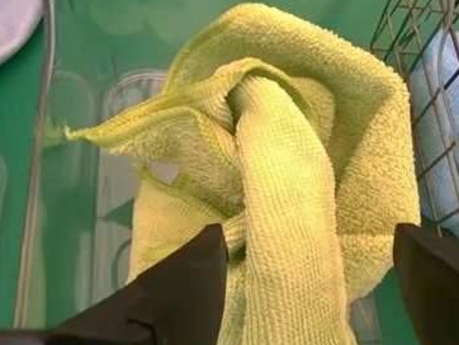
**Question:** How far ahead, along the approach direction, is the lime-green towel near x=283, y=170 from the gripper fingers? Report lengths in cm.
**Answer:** 4.2cm

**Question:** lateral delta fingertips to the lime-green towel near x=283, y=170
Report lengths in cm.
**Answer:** 0.5cm left

